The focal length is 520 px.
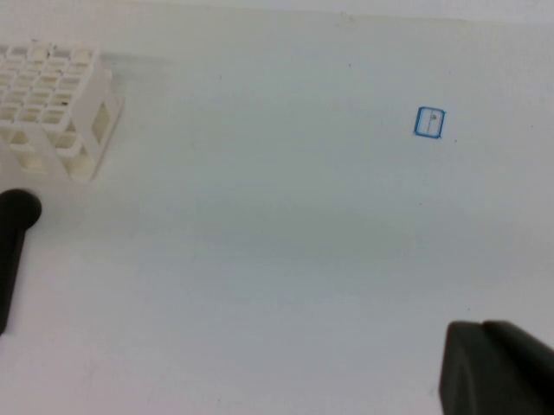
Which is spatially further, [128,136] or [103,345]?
[128,136]

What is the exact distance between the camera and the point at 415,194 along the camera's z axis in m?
0.479

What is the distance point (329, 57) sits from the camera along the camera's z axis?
57.9cm

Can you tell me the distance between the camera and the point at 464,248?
449 mm

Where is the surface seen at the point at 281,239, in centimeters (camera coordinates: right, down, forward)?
(1.0, 2.3, 45.2)

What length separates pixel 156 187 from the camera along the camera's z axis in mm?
482

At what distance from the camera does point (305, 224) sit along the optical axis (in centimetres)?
46.1

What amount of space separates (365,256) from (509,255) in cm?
12.1

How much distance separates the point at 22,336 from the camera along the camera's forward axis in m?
0.404

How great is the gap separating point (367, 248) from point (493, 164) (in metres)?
0.158

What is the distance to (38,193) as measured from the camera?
0.478 metres

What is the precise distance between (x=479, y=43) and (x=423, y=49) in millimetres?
66

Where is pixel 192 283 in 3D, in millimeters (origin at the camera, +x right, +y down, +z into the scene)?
(-63, 57, 429)

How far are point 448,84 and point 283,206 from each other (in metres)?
0.236

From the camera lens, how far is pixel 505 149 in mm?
509

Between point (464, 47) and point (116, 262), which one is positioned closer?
point (116, 262)

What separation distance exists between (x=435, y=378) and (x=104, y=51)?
1.537ft

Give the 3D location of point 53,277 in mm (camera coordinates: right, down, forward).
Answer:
(-177, 52, 432)

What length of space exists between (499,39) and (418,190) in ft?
0.801

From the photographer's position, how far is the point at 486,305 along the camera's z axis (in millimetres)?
421
